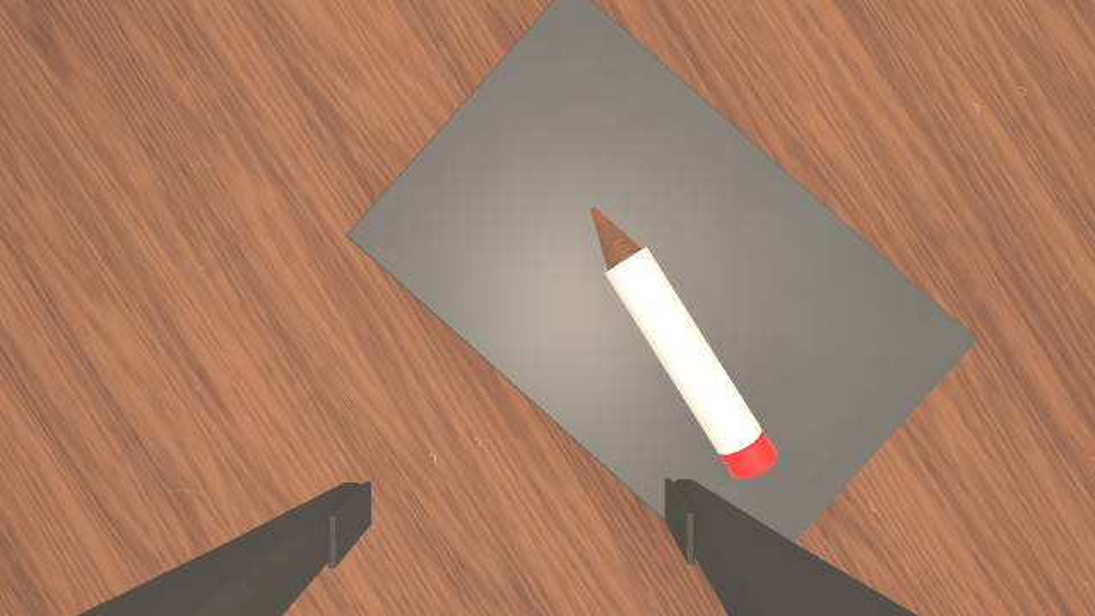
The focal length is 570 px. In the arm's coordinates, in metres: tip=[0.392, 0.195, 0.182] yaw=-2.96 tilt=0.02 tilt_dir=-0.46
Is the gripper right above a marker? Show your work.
Marker: pixel (683, 353)
Spot straight below the gripper: (533, 430)
Offset right in the image ≈ 0.052 m
Offset up in the image ≈ 0.038 m
Image right, in the arm's axes = (cos(yaw), sin(yaw)) = (cos(-2.96), sin(-2.96)) = (-0.984, -0.181)
Image up, in the arm's axes = (-sin(yaw), cos(yaw)) = (0.181, -0.984)
Move = offset right × image right + offset up × image up = 0.052 × (-0.984, -0.181) + 0.038 × (0.181, -0.984) = (-0.044, -0.047) m
Goal = tip + move = (0.392, 0.195) + (-0.044, -0.047) = (0.348, 0.148) m
Distance to move = √((-0.044)² + (-0.047)²) = 0.064 m
Lined up (within 0.02 m)? 0.064 ≥ 0.02, so no
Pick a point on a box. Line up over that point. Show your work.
Box: pixel (710, 233)
Spot straight below the gripper: (533, 430)
Offset right in the image ≈ 0.066 m
Offset up in the image ≈ 0.078 m
Image right, in the arm's axes = (cos(yaw), sin(yaw)) = (cos(-2.96), sin(-2.96)) = (-0.984, -0.181)
Image up, in the arm's axes = (-sin(yaw), cos(yaw)) = (0.181, -0.984)
Move = offset right × image right + offset up × image up = 0.066 × (-0.984, -0.181) + 0.078 × (0.181, -0.984) = (-0.051, -0.089) m
Goal = tip + move = (0.392, 0.195) + (-0.051, -0.089) = (0.341, 0.106) m
Distance to move = √((-0.051)² + (-0.089)²) = 0.103 m
Lined up to begin with (within 0.02 m)? 0.103 ≥ 0.02, so no
